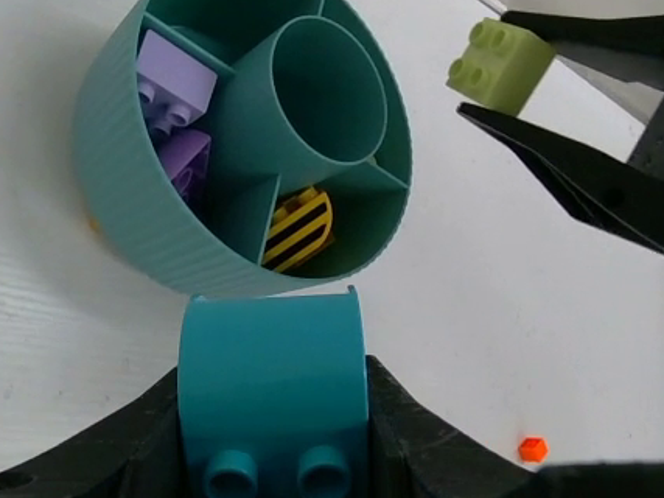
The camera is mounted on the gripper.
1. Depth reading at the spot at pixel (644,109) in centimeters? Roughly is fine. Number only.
82
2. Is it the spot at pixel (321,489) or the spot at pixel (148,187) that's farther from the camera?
spot at pixel (148,187)
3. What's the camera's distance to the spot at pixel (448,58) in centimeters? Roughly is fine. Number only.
53
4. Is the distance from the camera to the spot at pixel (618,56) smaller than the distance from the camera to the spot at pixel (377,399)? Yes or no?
No.
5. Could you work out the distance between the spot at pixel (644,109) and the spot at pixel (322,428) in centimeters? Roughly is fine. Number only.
85
